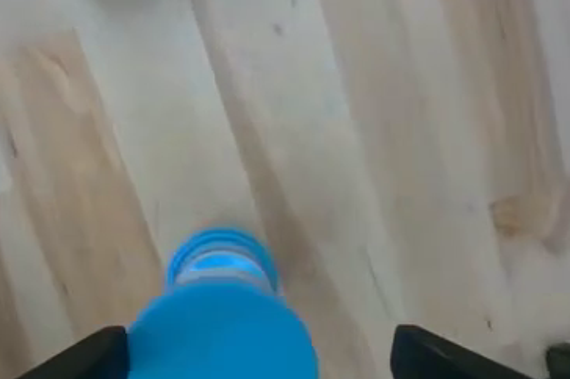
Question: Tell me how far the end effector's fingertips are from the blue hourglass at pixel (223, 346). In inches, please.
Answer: Distance is 0.4 inches.

